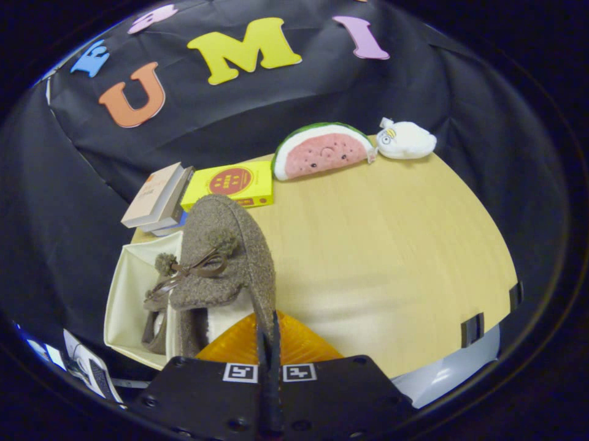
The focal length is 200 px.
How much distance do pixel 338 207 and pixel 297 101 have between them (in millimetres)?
522

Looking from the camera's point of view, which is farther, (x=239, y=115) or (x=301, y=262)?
(x=239, y=115)

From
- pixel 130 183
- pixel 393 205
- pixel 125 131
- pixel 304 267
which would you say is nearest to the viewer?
pixel 304 267

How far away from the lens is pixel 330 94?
24.30 inches

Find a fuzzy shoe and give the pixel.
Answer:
(223, 257)

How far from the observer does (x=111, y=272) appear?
66.0 cm

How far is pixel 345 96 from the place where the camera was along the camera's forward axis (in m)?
0.626

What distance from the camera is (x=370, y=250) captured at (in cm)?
37.8

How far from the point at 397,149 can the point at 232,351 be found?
2.101 feet

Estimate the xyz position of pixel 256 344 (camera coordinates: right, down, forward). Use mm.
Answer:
(-19, 80, 89)

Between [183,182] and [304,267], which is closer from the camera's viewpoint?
[304,267]

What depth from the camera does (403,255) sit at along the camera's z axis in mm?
350

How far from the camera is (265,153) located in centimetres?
79.8

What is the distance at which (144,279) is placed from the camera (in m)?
0.340

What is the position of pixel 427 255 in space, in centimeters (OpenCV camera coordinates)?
(27.8, 7.9, 33.4)

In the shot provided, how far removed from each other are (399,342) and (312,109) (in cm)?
86.1

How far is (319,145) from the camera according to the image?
49.2 centimetres

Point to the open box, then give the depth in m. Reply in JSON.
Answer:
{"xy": [125, 306], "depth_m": 0.255}

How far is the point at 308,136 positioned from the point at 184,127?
53.1 cm
